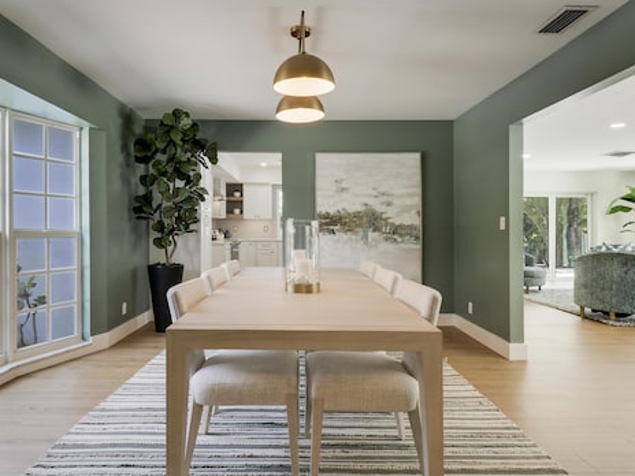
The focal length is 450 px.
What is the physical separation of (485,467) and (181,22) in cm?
288

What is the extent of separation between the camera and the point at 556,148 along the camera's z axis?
7126 millimetres

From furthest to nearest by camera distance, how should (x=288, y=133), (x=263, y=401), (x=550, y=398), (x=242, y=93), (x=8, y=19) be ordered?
(x=288, y=133), (x=242, y=93), (x=550, y=398), (x=8, y=19), (x=263, y=401)

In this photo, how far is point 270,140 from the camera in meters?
5.07

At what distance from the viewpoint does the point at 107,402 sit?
2.75 metres

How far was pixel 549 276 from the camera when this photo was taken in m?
9.60

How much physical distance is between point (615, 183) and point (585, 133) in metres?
4.42

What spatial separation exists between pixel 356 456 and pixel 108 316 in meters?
2.91

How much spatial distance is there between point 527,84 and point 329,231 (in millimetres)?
2461

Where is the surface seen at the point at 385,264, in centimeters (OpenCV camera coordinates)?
(76, 30, 515)

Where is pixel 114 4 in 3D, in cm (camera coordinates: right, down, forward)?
(-112, -129, 242)

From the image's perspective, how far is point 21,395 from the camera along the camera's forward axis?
112 inches

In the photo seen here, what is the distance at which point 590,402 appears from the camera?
2.97 metres

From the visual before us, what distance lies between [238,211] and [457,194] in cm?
504

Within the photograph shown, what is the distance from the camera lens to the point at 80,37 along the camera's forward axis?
9.34 feet

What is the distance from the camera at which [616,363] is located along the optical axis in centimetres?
385

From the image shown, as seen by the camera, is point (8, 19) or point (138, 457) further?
point (8, 19)

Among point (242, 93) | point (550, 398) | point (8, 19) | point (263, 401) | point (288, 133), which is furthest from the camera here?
point (288, 133)

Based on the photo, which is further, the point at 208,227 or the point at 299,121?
the point at 208,227

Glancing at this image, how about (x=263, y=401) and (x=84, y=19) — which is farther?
(x=84, y=19)

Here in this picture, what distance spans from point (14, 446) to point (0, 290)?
1411mm

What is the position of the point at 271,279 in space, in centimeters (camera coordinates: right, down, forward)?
(-30, 27, 294)

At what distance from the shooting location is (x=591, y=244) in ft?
32.0
